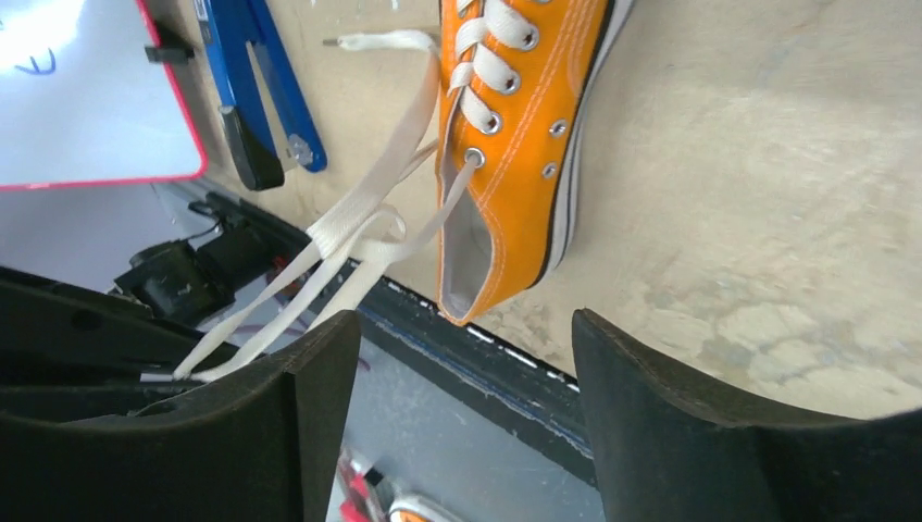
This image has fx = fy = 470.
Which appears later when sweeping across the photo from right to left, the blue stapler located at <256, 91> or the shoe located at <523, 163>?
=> the blue stapler
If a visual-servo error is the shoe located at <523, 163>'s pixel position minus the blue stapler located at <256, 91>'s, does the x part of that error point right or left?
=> right
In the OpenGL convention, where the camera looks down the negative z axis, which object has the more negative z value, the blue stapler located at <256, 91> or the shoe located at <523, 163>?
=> the blue stapler
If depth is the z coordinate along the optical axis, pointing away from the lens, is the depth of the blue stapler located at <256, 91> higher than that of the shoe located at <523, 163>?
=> yes
